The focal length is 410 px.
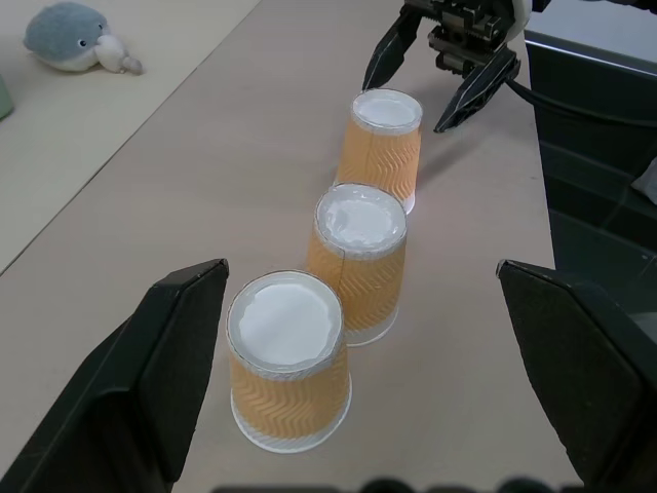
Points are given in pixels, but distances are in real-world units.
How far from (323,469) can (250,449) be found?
4.0 centimetres

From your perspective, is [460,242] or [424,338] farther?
[460,242]

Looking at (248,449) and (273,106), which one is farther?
(273,106)

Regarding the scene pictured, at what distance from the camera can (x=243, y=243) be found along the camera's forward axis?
30.7 cm

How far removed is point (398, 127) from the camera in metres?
0.274

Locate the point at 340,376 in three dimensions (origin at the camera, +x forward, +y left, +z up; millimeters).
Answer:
(192, -5, -60)

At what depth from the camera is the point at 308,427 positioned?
0.201 metres

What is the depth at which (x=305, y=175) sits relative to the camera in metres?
0.358

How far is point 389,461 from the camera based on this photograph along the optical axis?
215 mm

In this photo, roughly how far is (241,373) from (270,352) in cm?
1.9

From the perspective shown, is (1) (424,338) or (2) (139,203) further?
(2) (139,203)

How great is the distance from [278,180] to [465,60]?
18.5cm

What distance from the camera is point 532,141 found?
0.408m

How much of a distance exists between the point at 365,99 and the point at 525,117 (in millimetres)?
239

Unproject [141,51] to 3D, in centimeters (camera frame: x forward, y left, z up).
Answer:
(48.8, 22.9, 24.0)

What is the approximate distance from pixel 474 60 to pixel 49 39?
431 millimetres

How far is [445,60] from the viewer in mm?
353

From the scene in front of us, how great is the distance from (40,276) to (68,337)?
0.059m

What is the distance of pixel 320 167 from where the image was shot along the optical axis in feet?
1.197

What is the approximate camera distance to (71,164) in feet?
1.170

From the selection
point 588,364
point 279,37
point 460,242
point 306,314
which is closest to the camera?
point 588,364

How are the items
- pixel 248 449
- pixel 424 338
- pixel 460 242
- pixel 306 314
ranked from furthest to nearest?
pixel 460 242 > pixel 424 338 > pixel 248 449 > pixel 306 314

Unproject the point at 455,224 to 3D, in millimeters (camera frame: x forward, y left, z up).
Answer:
(331, -102, 20)
